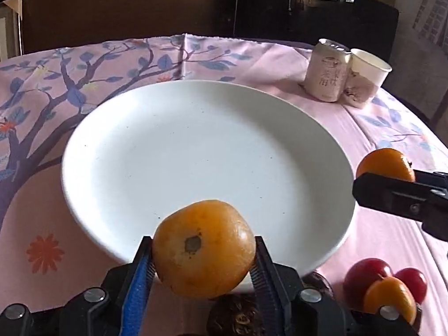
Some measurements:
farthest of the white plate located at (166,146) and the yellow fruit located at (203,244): white plate
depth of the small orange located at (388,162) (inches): 5
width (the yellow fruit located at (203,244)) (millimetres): 42
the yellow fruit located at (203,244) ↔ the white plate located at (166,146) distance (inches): 7
